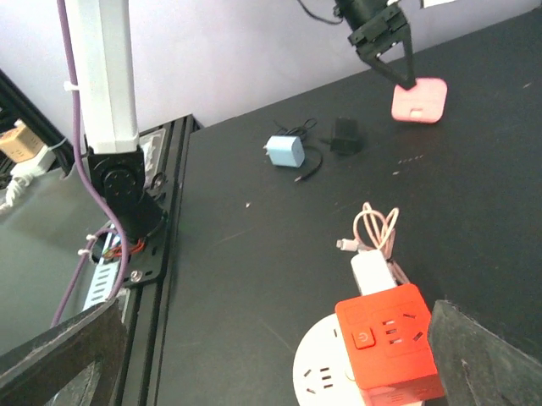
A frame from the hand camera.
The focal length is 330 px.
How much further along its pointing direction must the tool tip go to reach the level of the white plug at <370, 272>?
14.1 cm
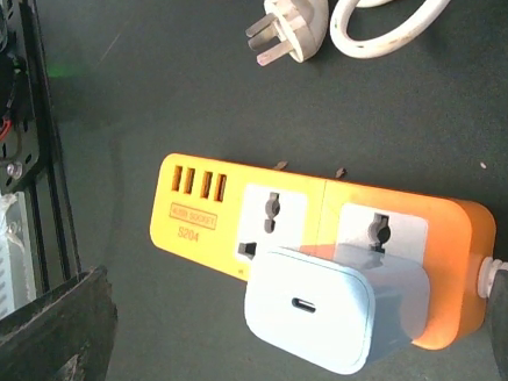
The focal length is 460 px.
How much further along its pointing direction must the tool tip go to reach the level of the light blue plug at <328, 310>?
1.7 cm
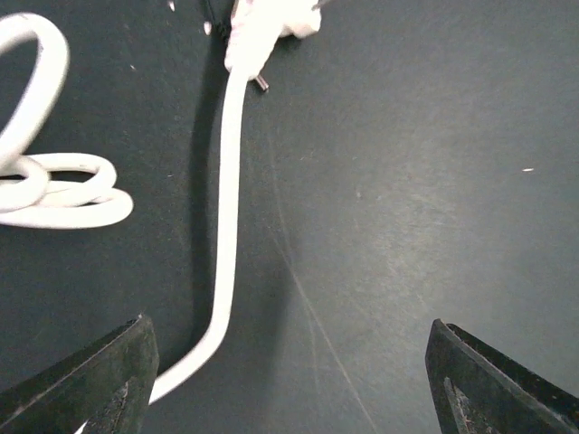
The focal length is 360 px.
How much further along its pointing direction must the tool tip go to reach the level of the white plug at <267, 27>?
8.3 cm
